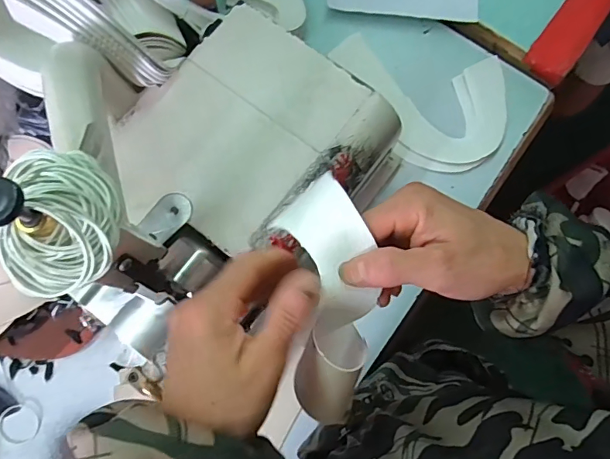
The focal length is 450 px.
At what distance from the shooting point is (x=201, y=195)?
44.0 cm

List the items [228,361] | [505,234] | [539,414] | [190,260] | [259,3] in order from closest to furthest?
[228,361], [505,234], [539,414], [190,260], [259,3]

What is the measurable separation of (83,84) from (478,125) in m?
0.479

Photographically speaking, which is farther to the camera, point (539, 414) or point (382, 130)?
point (382, 130)

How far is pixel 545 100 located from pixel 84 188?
1.961 feet

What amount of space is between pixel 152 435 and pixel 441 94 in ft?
1.822

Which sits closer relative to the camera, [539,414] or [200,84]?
[539,414]

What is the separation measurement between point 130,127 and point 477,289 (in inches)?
14.33

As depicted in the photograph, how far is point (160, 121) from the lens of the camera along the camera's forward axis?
0.459 meters

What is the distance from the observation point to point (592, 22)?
0.625 meters

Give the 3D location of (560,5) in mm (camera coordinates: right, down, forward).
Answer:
(356, -312, 633)

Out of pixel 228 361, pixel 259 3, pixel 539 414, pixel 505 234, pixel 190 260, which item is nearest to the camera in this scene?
pixel 228 361

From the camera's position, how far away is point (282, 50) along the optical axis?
467 mm

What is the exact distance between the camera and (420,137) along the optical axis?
60.2 cm

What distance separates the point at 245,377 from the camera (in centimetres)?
23.6

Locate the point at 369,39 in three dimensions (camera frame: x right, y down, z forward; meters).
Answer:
(0.090, -0.263, 0.630)

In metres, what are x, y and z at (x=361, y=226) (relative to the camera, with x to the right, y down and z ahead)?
(0.033, -0.002, 0.264)

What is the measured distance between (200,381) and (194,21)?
44.7 cm

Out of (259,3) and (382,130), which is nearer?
(382,130)

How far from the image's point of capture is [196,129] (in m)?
0.456

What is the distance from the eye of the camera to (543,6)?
2.087ft

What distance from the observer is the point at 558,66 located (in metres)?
0.614

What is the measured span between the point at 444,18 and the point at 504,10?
87 millimetres
